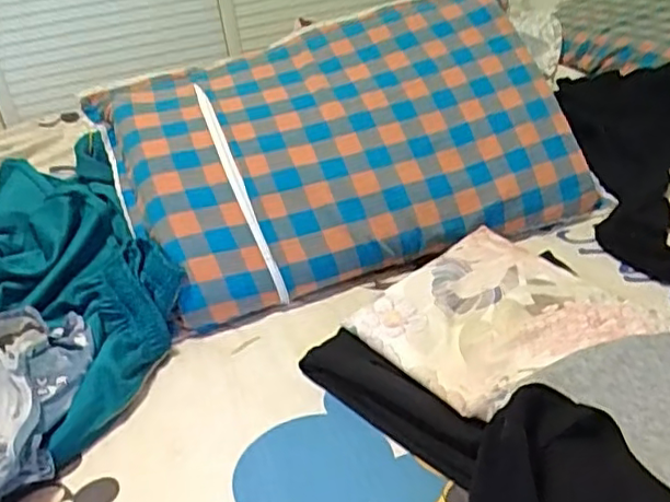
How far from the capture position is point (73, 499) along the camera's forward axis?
1.968 feet

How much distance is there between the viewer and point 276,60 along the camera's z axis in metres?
1.008

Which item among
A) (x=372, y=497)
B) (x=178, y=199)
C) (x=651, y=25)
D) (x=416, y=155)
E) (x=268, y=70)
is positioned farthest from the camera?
(x=651, y=25)

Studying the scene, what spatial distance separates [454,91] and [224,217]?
15.32 inches

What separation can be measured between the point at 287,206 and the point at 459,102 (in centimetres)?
30.2

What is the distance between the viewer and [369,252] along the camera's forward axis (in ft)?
2.814

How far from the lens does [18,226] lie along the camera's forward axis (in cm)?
90.0

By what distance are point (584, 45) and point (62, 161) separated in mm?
1186

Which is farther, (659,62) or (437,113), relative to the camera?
(659,62)

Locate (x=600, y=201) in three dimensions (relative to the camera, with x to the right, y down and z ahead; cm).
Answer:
(37.6, -7.0, 95.9)

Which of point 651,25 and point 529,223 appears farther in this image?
point 651,25

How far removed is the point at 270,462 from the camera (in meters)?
0.615

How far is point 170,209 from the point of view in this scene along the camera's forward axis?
81.6 centimetres

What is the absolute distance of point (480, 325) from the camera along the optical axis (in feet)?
2.194

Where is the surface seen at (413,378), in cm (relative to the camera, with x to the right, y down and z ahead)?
(7.3, 12.0, 63.5)

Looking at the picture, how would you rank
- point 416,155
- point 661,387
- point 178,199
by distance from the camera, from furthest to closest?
point 416,155 > point 178,199 > point 661,387

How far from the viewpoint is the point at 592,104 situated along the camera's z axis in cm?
124.1

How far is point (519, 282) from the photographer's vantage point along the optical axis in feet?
2.274

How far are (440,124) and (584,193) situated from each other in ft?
0.733

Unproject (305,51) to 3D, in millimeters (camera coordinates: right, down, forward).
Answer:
(-42, -293, 1001)

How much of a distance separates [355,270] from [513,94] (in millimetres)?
359

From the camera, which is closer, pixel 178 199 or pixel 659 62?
pixel 178 199

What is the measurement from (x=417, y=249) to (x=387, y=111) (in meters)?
0.201
